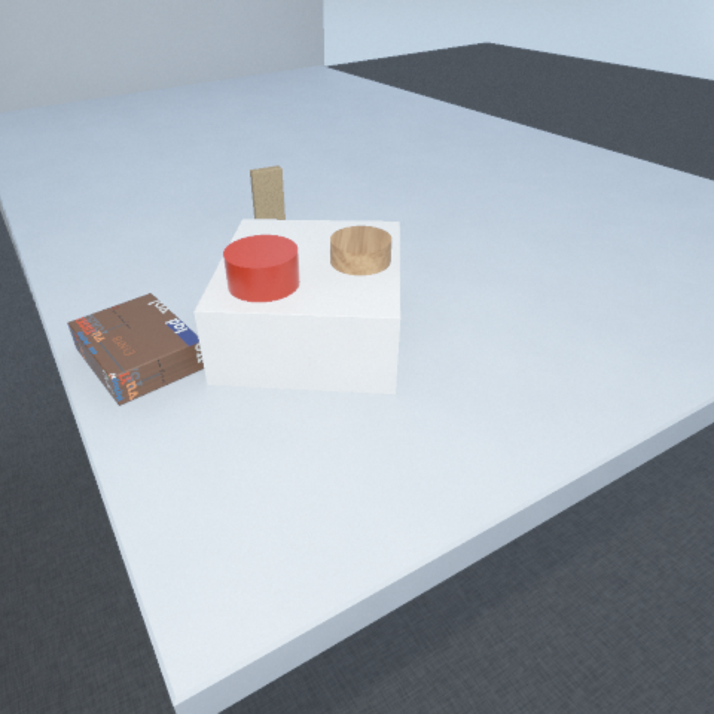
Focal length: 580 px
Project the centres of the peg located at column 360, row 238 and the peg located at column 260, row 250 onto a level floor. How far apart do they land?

7.3 cm

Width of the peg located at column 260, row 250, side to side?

4.9 cm

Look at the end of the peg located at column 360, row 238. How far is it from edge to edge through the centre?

4.3 cm

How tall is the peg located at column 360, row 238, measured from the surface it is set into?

1.8 cm

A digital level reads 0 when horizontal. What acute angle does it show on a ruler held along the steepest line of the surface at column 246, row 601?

0°

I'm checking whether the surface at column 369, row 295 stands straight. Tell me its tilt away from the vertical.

90°

